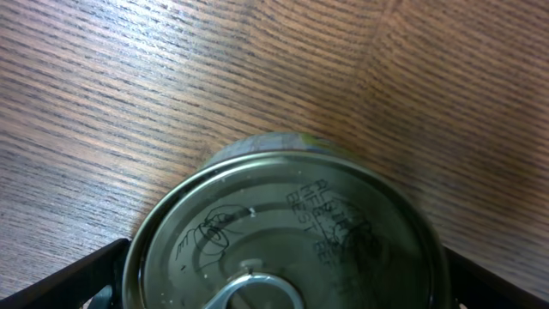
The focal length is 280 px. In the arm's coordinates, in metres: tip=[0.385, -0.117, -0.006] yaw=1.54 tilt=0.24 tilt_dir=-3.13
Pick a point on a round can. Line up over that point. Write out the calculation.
Round can: pixel (283, 213)
Spot straight below the gripper: (272, 253)
Error right in the image ~ 0.003 m
Error up in the image ~ 0.025 m
Image right, in the arm's axes = (cos(yaw), sin(yaw)) = (cos(1.54), sin(1.54)) = (0.031, 1.000)
Image up, in the arm's axes = (-sin(yaw), cos(yaw)) = (-1.000, 0.031)
Move = error right * image right + error up * image up = 0.003 * (0.031, 1.000) + 0.025 * (-1.000, 0.031) = (-0.025, 0.004) m
Goal = tip + move = (0.385, -0.117) + (-0.025, 0.004) = (0.360, -0.113) m
Distance to move = sqrt((-0.025)**2 + 0.004**2) = 0.025 m
Lined up already (within 0.02 m)? 0.025 >= 0.02, so no
